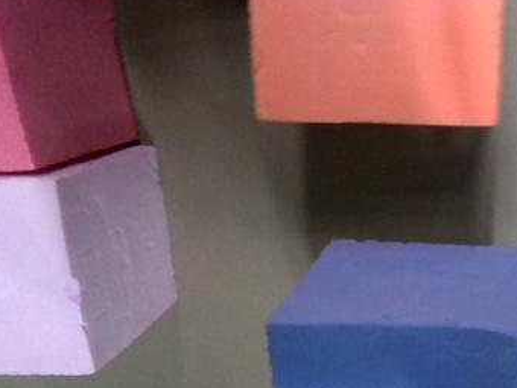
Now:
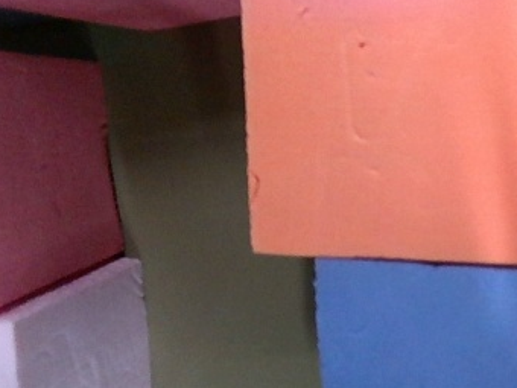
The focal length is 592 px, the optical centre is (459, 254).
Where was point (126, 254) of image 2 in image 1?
[142, 142]
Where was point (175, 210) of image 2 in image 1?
[184, 96]
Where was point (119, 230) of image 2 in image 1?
[133, 120]
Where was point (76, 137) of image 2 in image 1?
[90, 25]
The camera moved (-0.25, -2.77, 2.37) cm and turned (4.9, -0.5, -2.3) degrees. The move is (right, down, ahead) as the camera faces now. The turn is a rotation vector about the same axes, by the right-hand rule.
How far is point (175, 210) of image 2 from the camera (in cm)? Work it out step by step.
Same point in image 1: (184, 96)
Lens distortion: small
Without the rotation = (184, 96) rotated by (-4.9, 0.5, 2.3) degrees = (201, 139)
Disparity in y = 139 − 210 = -71 px
Pixels from centre = 139 − 254 = -115 px
Depth = (focal length × move down − pixels from centre × move ahead) / disparity = (592 × (-2.77) − (-115) × 2.37) / (-71) = (-1639.84 − (-272.55)) / (-71) = -1367.29 / (-71) = 19.3 cm
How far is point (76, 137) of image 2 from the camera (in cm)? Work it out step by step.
Same point in image 1: (90, 25)
Lens distortion: small
Without the rotation = (90, 25) rotated by (-4.9, 0.5, 2.3) degrees = (116, 69)
Disparity in y = 69 − 137 = -68 px
Pixels from centre = 69 − 254 = -185 px
Depth = (focal length × move down − pixels from centre × move ahead) / disparity = (592 × (-2.77) − (-185) × 2.37) / (-68) = (-1639.84 − (-438.45)) / (-68) = -1201.39 / (-68) = 17.7 cm
